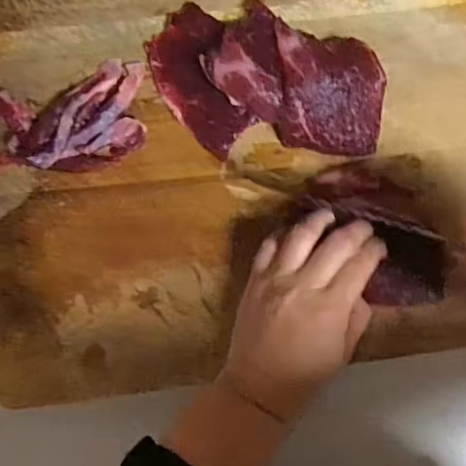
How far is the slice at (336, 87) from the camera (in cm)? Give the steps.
Edges: (277, 18), (373, 153)
Actual size ~ 11.1 cm
Size in pixels = sqrt((373 - 277)**2 + (153 - 18)**2) = 166 px
Focal length ~ 570 px
Depth = focal length * actual size / size in pixels = 570 * 11.1 / 166 = 38.1 cm
